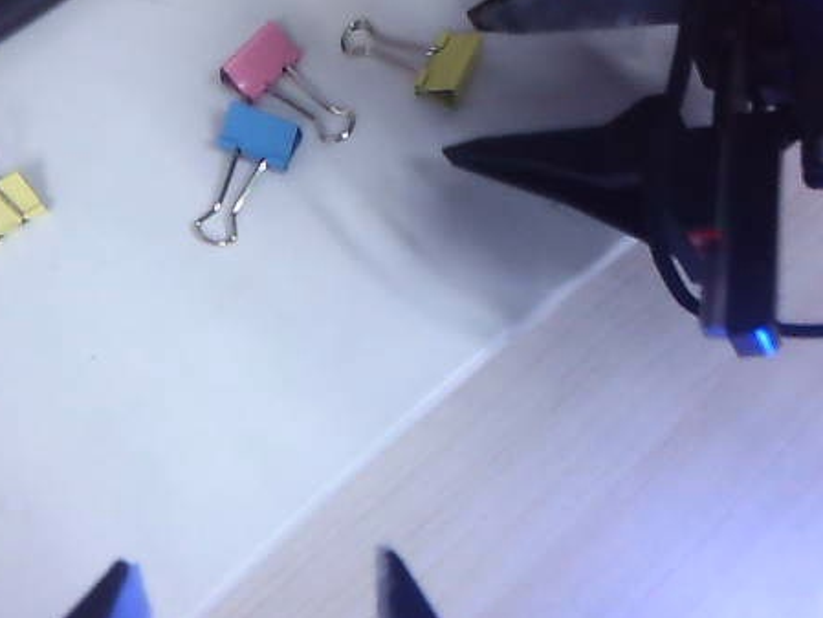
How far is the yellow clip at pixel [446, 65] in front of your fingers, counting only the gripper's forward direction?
222 millimeters
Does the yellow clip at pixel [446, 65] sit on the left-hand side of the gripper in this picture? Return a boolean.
false
